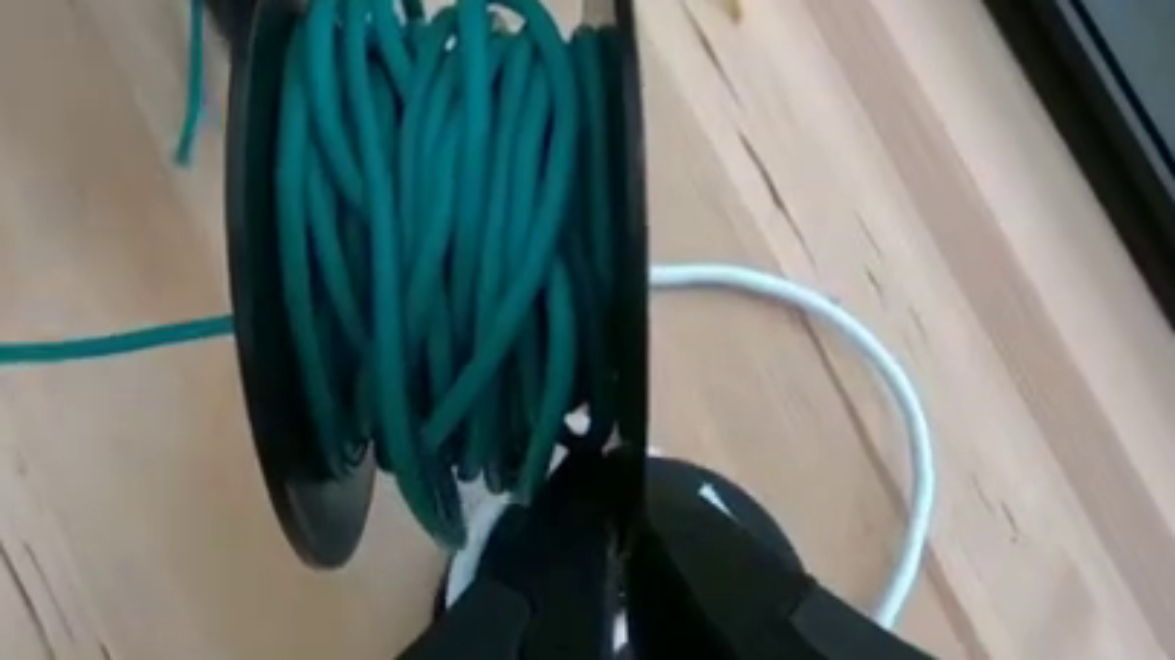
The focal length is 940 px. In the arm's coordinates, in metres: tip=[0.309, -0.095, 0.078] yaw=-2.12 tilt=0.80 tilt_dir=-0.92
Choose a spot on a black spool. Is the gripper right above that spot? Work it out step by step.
Black spool: pixel (626, 186)
Going straight down, the gripper lands at: (430, 576)
Error right in the image ~ -0.012 m, ignoring height (the point only appears right of the landing spot because of the viewpoint)
Error up in the image ~ 0.023 m
Image right, in the arm's axes = (cos(yaw), sin(yaw)) = (cos(-2.12), sin(-2.12)) = (-0.522, -0.853)
Image up, in the arm's axes = (-sin(yaw), cos(yaw)) = (0.853, -0.522)
Move = error right * image right + error up * image up = -0.012 * (-0.522, -0.853) + 0.023 * (0.853, -0.522) = (0.026, -0.002) m
Target = tip + move = (0.309, -0.095) + (0.026, -0.002) = (0.335, -0.097) m
Distance to move = sqrt(0.026**2 + (-0.002)**2) = 0.026 m
Lined up (within 0.02 m)? 0.026 >= 0.02, so no
